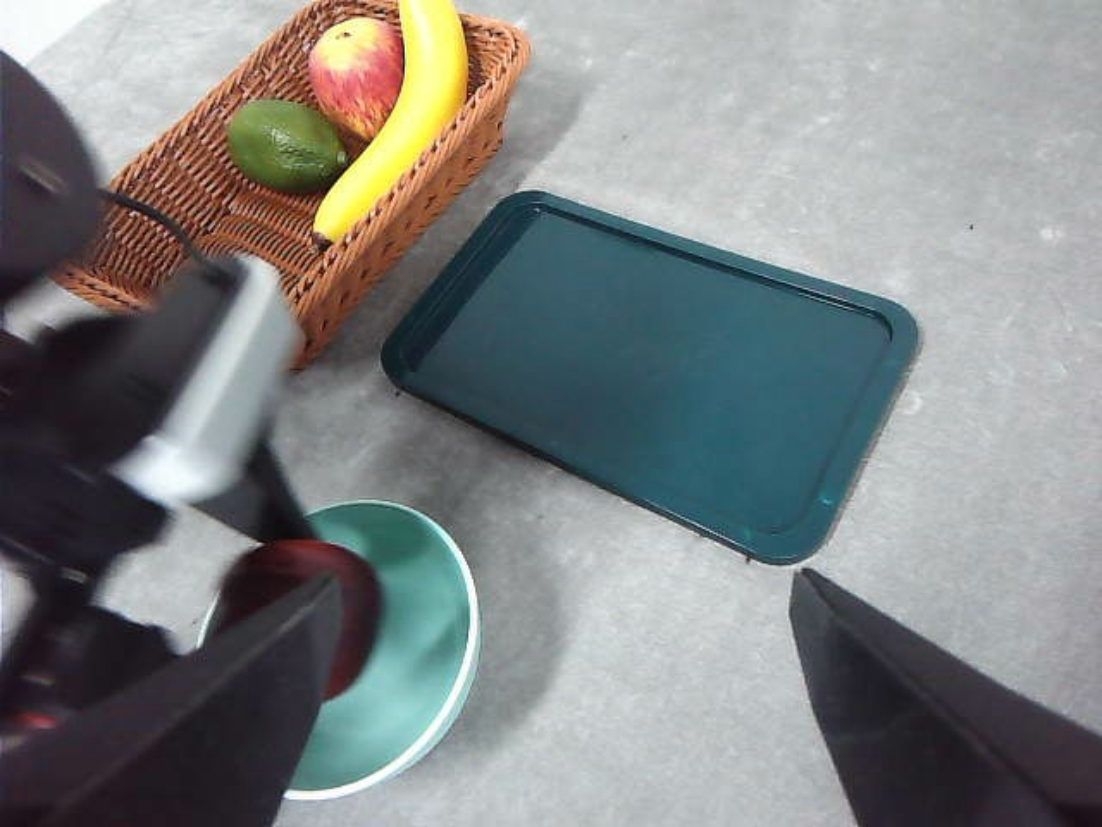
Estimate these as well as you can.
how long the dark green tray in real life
27.0 cm.
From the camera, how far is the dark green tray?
About 42.0 cm.
